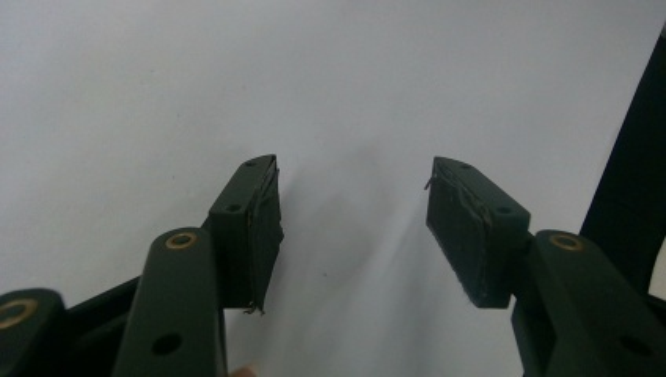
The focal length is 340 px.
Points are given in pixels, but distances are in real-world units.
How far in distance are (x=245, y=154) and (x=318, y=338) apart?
0.226 ft

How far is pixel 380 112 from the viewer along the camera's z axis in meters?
0.14

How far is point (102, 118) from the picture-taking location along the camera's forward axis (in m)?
0.12

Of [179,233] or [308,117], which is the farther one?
[308,117]

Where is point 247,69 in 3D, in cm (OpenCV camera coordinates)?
(-3.3, -4.6, 13.3)

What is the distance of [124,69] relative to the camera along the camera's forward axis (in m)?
0.13

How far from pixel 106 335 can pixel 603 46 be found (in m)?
0.23

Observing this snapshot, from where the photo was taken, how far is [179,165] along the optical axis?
0.395ft

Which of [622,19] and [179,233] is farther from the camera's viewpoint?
[622,19]

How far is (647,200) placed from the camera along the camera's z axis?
148 mm

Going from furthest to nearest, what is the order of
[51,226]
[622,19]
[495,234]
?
[622,19] > [51,226] > [495,234]

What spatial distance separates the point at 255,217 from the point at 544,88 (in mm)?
147

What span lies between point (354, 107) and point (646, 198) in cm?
13.5

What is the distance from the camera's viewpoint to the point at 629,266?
5.43 inches

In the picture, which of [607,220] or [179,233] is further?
[607,220]

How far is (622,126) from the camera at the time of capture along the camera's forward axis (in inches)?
6.13

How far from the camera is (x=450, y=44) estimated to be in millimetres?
151

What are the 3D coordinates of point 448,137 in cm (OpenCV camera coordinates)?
(4.8, -2.1, 14.0)

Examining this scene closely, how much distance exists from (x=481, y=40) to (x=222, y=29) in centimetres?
11.4

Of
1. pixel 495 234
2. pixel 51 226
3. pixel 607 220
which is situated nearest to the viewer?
pixel 495 234

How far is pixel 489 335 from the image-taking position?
12.2 cm

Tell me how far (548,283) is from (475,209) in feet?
0.07

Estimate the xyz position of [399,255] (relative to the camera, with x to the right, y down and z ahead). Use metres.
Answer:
(0.025, 0.025, 0.124)
